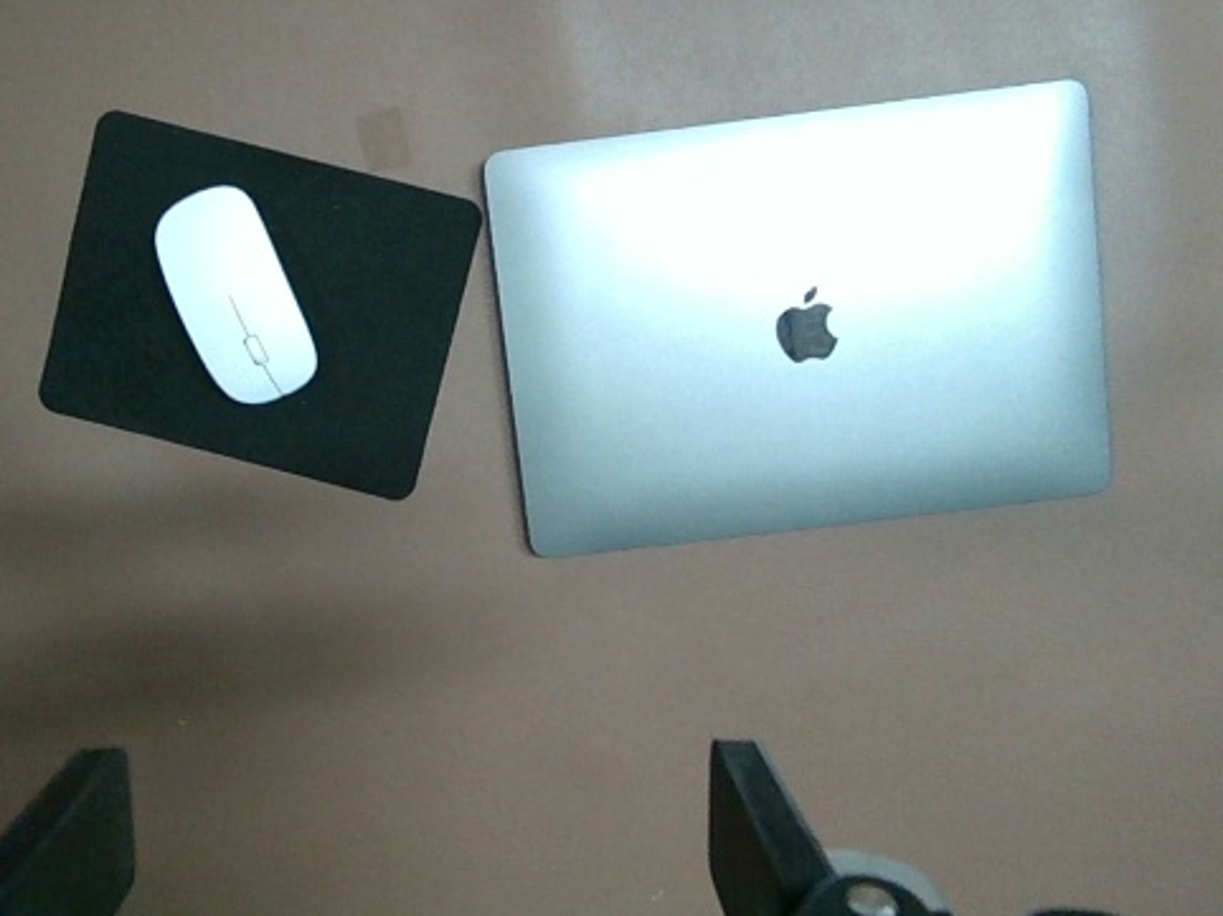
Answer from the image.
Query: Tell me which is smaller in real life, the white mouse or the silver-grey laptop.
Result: white mouse
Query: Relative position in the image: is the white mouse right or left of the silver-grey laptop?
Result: left
